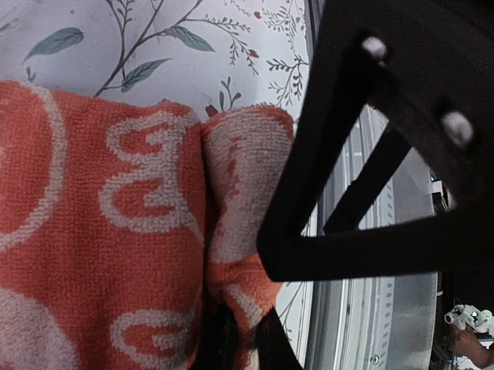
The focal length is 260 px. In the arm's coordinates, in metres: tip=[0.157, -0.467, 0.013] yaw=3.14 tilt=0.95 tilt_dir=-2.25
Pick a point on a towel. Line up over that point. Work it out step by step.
Towel: at (109, 219)
Where the gripper would land: (223, 307)
Gap right in the image ≈ -0.053 m
Gap up in the image ≈ 0.034 m
Image right, in the arm's axes = (cos(yaw), sin(yaw)) = (cos(3.14), sin(3.14)) = (-1.000, 0.002)
Image up, in the arm's axes = (-sin(yaw), cos(yaw)) = (-0.002, -1.000)
Move = gap right × image right + gap up × image up = -0.053 × (-1.000, 0.002) + 0.034 × (-0.002, -1.000) = (0.053, -0.034) m
Target = tip + move = (0.157, -0.467) + (0.053, -0.034) = (0.210, -0.501) m
Distance to move = √(0.053² + (-0.034)²) = 0.063 m
Lined up before the move (within 0.02 m)? 0.063 ≥ 0.02, so no
